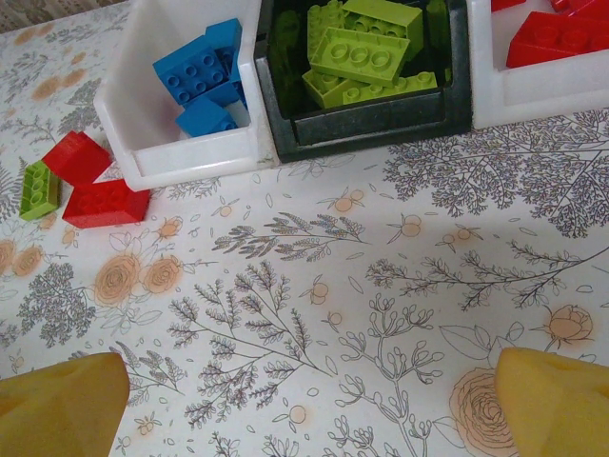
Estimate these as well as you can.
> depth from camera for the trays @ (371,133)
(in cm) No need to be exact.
23 cm.
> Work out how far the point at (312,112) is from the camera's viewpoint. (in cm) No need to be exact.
23 cm.
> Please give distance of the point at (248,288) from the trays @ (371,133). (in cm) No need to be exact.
12 cm.
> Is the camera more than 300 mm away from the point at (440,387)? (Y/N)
N.
